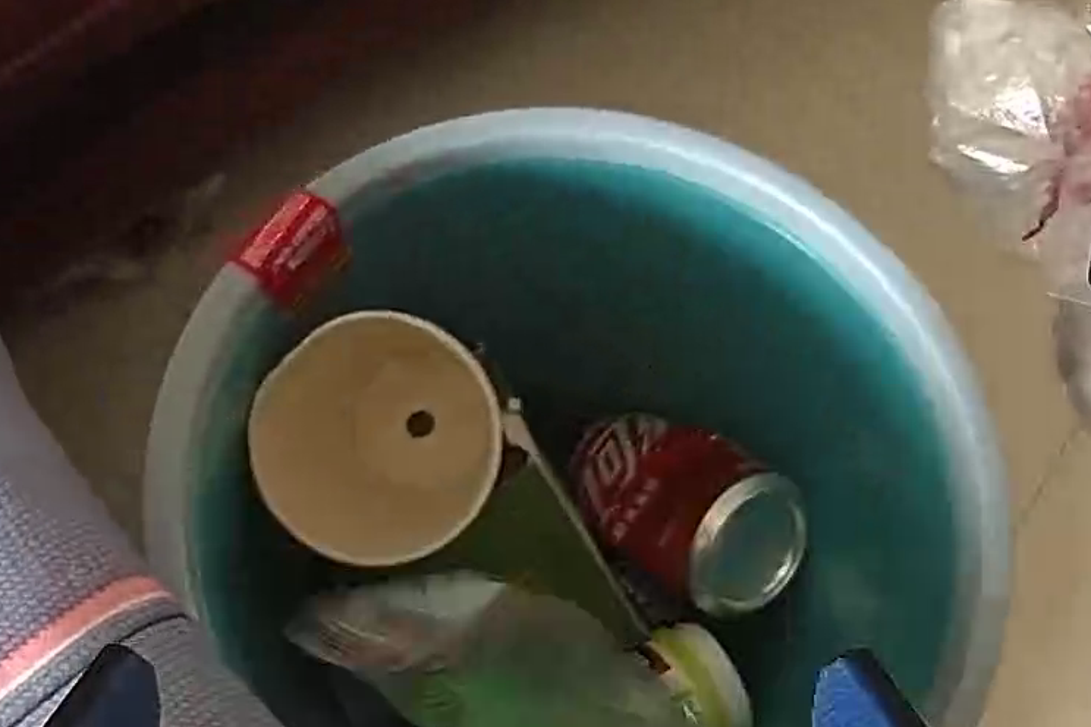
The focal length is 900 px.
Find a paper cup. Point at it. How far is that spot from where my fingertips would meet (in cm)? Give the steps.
Where the fingertips would meet: at (477, 657), depth ≈ 13.1 cm
Paper cup: at (379, 436), depth ≈ 25.9 cm
Forward = object depth − fingertip depth = 25.9 − 13.1 = 12.8 cm
Right of the fingertips ≈ -2.9 cm
Down from the fingertips ≈ -3.1 cm
Straight-line distance = √(forward² + right² + down²) = √(12.8² + (-2.9)² + (-3.1)²) = 13.5 cm
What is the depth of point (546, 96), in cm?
80.9
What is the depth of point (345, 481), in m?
0.260
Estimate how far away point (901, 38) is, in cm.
92.4
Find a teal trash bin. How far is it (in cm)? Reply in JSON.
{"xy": [930, 380], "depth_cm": 24.3}
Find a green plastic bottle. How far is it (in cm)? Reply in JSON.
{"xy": [549, 694], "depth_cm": 27.9}
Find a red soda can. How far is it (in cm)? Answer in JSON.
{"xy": [688, 503], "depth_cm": 32.4}
